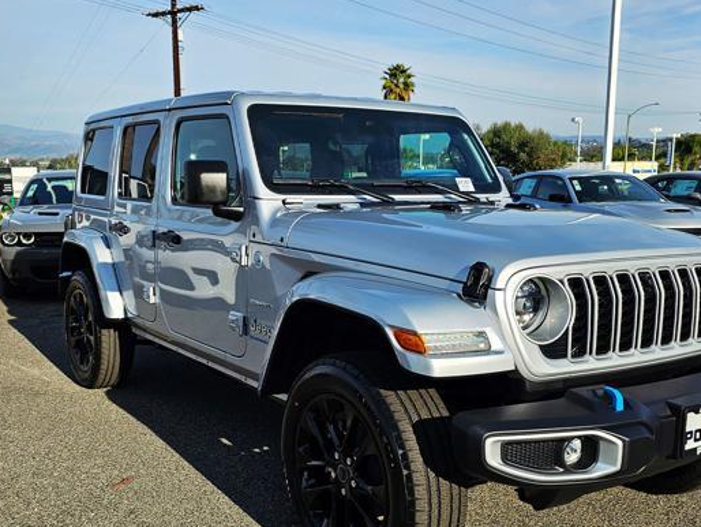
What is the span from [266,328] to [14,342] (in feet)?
16.0

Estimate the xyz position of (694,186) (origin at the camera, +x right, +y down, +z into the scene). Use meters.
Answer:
(5.62, -1.26, 12.92)

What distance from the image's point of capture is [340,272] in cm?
323

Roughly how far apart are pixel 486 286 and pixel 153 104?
2989 millimetres

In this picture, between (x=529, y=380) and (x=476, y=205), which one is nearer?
(x=529, y=380)

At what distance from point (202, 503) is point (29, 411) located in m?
2.10

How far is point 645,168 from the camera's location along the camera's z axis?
221 feet

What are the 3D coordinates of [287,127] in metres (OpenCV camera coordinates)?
(-0.32, -0.68, 4.05)

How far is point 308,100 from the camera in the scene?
424cm

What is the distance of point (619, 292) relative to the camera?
286 centimetres

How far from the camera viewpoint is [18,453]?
14.9ft

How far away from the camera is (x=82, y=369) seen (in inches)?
231

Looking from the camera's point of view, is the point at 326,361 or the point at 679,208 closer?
the point at 326,361

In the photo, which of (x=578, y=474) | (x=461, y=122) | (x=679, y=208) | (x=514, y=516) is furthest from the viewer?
(x=679, y=208)

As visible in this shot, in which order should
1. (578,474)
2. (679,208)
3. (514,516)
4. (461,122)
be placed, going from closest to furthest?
1. (578,474)
2. (514,516)
3. (461,122)
4. (679,208)

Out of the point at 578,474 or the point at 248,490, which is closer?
the point at 578,474

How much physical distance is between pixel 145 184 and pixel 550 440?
3227 millimetres

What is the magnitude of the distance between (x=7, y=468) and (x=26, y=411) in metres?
1.10

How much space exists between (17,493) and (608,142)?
19.0 metres

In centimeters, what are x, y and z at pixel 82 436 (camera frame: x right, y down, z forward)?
(-160, 103, 483)

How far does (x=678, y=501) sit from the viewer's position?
3737 millimetres

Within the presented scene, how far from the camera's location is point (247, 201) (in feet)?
12.6

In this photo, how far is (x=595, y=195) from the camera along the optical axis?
436 inches
